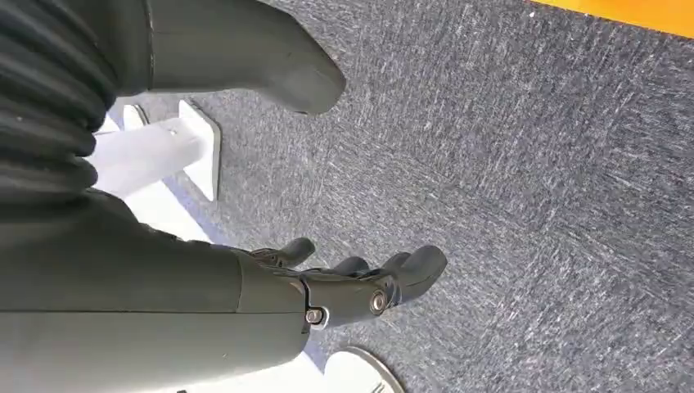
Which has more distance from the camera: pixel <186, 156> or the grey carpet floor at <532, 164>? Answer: pixel <186, 156>
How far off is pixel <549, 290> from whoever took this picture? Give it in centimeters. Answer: 51.2
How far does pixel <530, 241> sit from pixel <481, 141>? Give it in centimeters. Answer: 16.3
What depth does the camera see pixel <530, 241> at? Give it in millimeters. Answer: 511
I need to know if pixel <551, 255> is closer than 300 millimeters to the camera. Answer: no
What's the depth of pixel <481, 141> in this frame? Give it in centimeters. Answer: 52.0
